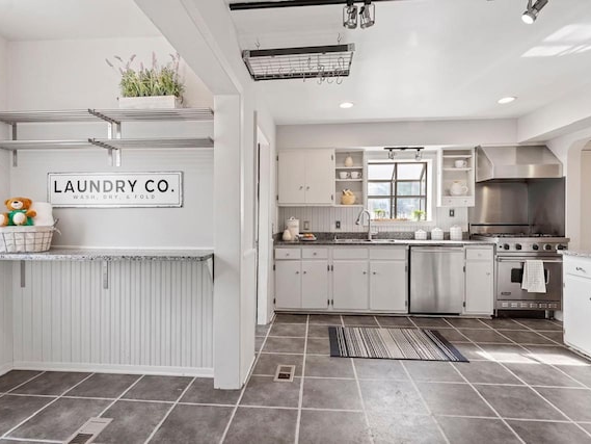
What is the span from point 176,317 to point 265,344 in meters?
1.00

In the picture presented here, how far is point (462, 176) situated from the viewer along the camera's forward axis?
4.61 metres

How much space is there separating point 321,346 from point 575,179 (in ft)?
11.9

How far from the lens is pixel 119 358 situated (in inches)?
99.5

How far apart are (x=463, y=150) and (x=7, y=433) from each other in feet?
17.4

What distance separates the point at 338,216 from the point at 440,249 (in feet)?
4.69

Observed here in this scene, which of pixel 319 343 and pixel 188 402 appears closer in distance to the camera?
pixel 188 402

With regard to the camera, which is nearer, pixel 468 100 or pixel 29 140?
pixel 29 140

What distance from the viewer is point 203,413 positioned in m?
2.01

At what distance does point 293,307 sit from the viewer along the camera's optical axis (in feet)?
13.6

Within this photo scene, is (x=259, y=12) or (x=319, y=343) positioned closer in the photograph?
(x=259, y=12)

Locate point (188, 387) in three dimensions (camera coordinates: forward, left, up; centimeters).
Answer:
(232, 76, -118)

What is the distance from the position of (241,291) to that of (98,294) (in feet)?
3.82

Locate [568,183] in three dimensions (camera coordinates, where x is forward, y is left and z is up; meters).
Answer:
(3.93, -3.28, 0.46)

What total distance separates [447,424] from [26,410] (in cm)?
257

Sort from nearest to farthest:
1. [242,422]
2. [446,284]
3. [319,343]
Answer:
[242,422]
[319,343]
[446,284]

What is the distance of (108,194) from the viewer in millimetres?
2527

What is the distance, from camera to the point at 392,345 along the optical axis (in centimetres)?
311

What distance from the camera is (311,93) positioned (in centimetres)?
336

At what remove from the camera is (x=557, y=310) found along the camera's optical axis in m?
3.96

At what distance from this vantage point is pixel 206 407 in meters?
2.08

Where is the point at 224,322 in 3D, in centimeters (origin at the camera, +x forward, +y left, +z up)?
(229, 50, -71)

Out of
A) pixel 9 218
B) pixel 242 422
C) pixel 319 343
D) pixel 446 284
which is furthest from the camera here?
pixel 446 284
